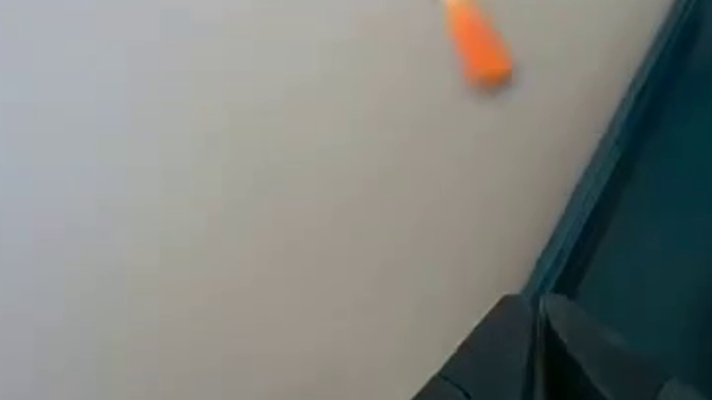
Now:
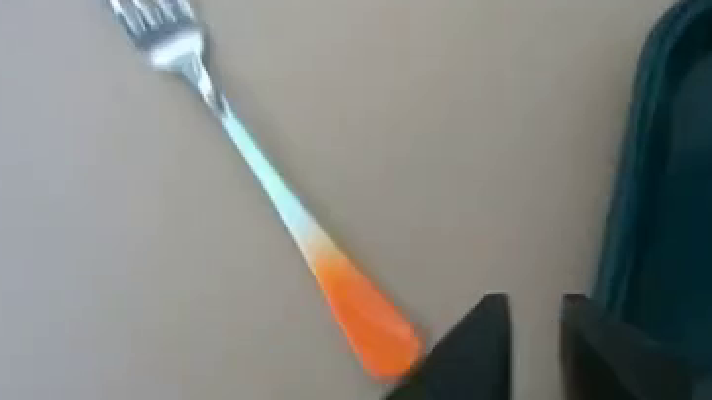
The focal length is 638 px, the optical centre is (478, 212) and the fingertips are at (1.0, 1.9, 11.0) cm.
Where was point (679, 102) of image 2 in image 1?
[710, 2]
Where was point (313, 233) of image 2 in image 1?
out of view
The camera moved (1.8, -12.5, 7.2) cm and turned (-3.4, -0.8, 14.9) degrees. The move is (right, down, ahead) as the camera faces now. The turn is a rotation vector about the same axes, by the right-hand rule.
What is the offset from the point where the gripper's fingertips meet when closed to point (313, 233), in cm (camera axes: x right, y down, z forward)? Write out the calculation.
Same point in image 1: out of view, so can't triangulate
Estimated depth: about 23.2 cm
Right of the camera = (x - centre x) * depth / focal length = (313 - 478) * 23.2 / 638 = -6.0 cm
Down from the camera = (y - centre y) * depth / focal length = (233 - 212) * 23.2 / 638 = 0.8 cm
Offset = (right, down, depth) - fingertips = (-6.0, 0.8, 23.2) - (1.0, 1.9, 11.0) = (-7.0, -1.1, 12.2) cm
Would the fingertips close on that exact spot? no
